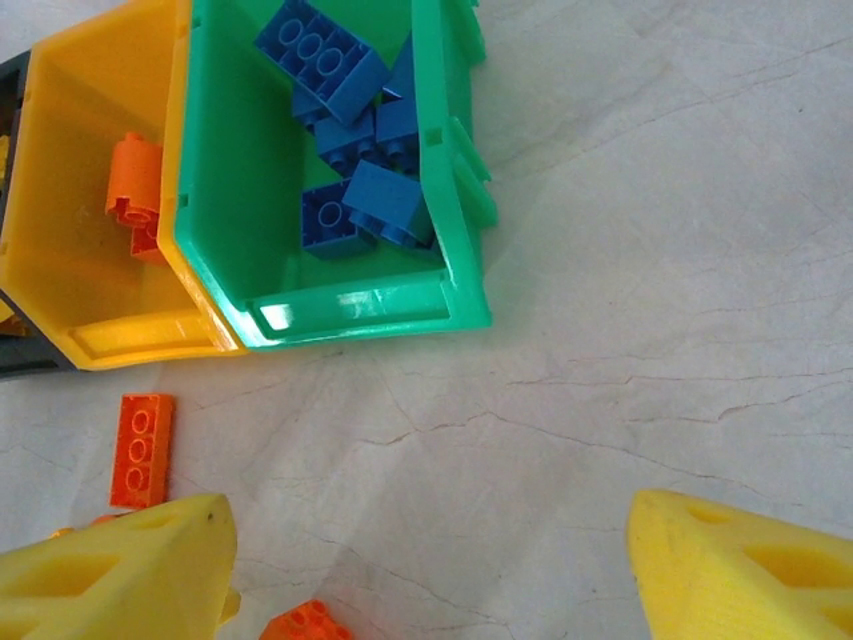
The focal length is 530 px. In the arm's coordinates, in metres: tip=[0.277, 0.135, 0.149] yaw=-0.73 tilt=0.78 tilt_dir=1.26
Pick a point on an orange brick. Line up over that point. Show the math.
Orange brick: at (140, 472)
Spot straight below the gripper: (553, 479)
Offset right in the picture ≈ -0.224 m
Offset up in the picture ≈ 0.002 m
Picture right, in the arm's axes = (cos(yaw), sin(yaw)) = (cos(-0.73), sin(-0.73)) = (0.745, -0.667)
Picture up, in the arm's axes = (-sin(yaw), cos(yaw)) = (0.667, 0.745)
Move = offset right × picture right + offset up × picture up = -0.224 × (0.745, -0.667) + 0.002 × (0.667, 0.745) = (-0.166, 0.151) m
Target = tip + move = (0.277, 0.135) + (-0.166, 0.151) = (0.111, 0.286) m
Distance to move = √((-0.166)² + 0.151²) = 0.224 m
Already lined up (within 0.02 m)? 0.224 ≥ 0.02, so no
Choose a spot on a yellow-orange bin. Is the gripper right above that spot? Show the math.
Yellow-orange bin: at (108, 79)
Spot straight below the gripper: (553, 479)
Offset right in the picture ≈ -0.230 m
Offset up in the picture ≈ 0.225 m
Picture right, in the arm's axes = (cos(yaw), sin(yaw)) = (cos(-0.73), sin(-0.73)) = (0.745, -0.667)
Picture up, in the arm's axes = (-sin(yaw), cos(yaw)) = (0.667, 0.745)
Move = offset right × picture right + offset up × picture up = -0.230 × (0.745, -0.667) + 0.225 × (0.667, 0.745) = (-0.021, 0.321) m
Target = tip + move = (0.277, 0.135) + (-0.021, 0.321) = (0.256, 0.456) m
Distance to move = √((-0.021)² + 0.321²) = 0.322 m
Lined up (within 0.02 m)? 0.322 ≥ 0.02, so no
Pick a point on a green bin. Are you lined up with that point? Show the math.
Green bin: at (249, 160)
Spot straight below the gripper: (553, 479)
Offset right in the picture ≈ -0.124 m
Offset up in the picture ≈ 0.148 m
Picture right, in the arm's axes = (cos(yaw), sin(yaw)) = (cos(-0.73), sin(-0.73)) = (0.745, -0.667)
Picture up, in the arm's axes = (-sin(yaw), cos(yaw)) = (0.667, 0.745)
Move = offset right × picture right + offset up × picture up = -0.124 × (0.745, -0.667) + 0.148 × (0.667, 0.745) = (0.006, 0.193) m
Target = tip + move = (0.277, 0.135) + (0.006, 0.193) = (0.283, 0.328) m
Distance to move = √(0.006² + 0.193²) = 0.193 m
Lined up (within 0.02 m)? 0.193 ≥ 0.02, so no
